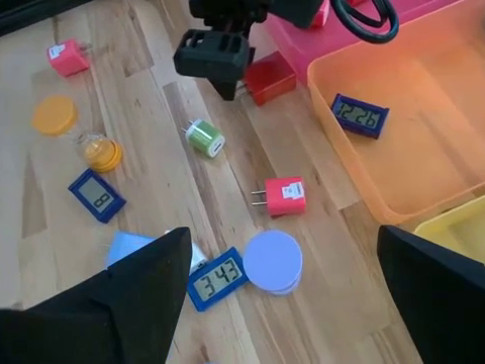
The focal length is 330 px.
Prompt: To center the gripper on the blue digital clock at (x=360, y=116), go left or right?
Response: Right

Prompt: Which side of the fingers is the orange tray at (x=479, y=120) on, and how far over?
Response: Right: 23.6 cm

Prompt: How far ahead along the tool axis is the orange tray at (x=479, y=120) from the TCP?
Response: 27.0 cm

